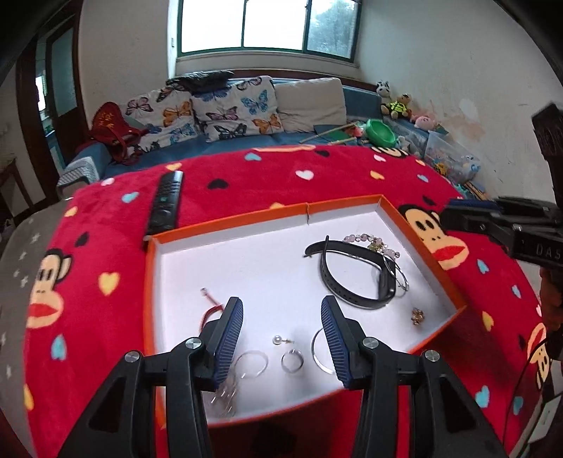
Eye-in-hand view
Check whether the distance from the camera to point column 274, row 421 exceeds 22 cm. nope
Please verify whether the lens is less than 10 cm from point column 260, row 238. nope
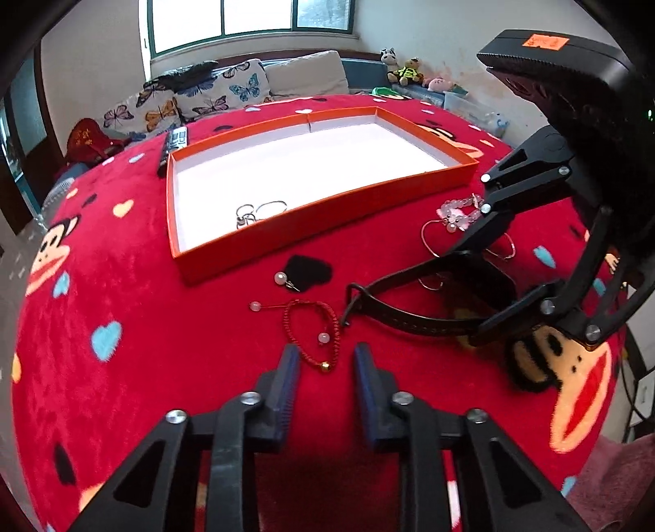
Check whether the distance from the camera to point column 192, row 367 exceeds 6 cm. yep
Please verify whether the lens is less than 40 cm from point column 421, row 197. yep
